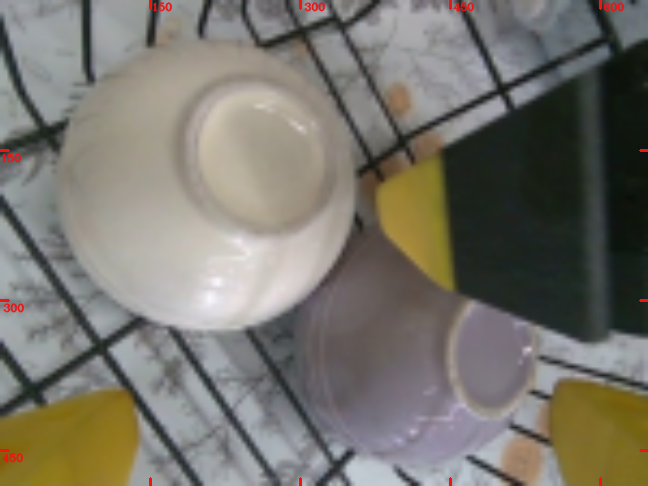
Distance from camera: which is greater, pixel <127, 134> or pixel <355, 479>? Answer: pixel <355, 479>
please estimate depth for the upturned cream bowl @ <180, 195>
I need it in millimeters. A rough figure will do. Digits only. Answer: 141
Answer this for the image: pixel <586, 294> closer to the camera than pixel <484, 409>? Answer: yes
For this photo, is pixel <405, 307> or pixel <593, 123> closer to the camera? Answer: pixel <593, 123>
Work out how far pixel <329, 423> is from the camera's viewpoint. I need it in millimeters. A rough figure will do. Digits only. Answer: 202
